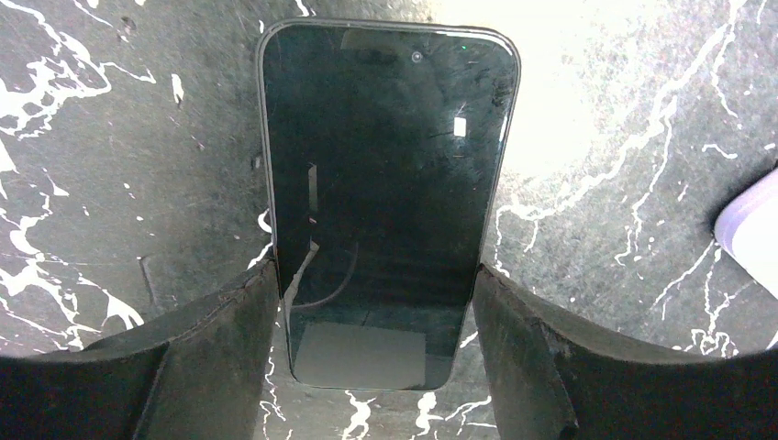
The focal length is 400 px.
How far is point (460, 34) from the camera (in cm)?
10.1
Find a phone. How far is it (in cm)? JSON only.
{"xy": [387, 95], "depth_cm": 10.8}
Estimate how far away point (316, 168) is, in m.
0.12
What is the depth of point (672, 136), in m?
0.13
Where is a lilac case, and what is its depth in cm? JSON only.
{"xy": [747, 224], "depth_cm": 13.8}
